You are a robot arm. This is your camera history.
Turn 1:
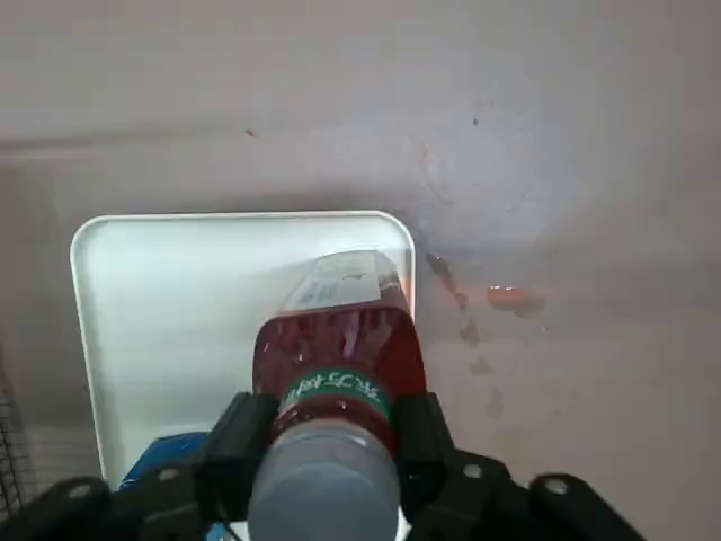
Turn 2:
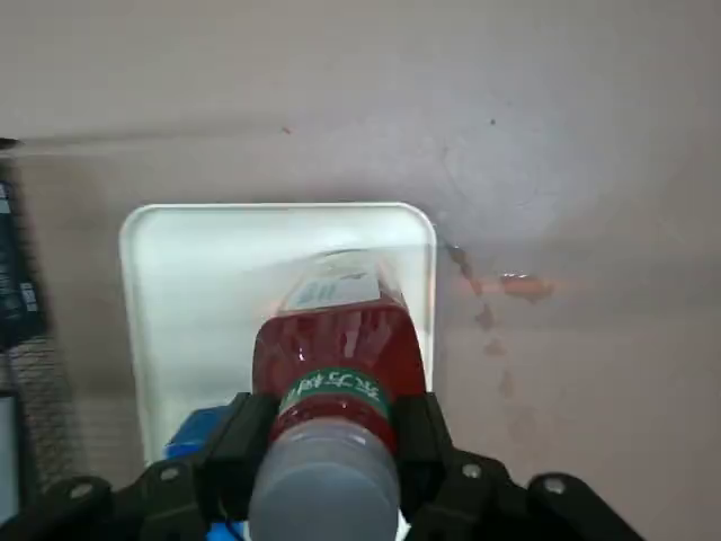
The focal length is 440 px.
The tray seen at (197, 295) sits 38.6 centimeters from the camera.
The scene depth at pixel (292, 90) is 35.3 centimeters.
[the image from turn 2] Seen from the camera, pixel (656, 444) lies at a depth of 40.9 centimeters.
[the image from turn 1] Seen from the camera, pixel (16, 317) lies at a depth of 35.6 centimeters.
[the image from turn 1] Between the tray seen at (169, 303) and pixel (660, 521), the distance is 47.3 centimeters.
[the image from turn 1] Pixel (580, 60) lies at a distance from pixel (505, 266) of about 16.2 centimeters.
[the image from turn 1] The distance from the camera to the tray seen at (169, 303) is 35.2 centimeters.
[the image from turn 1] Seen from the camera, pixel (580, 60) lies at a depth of 31.9 centimeters.
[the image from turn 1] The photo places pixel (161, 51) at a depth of 31.9 centimeters.
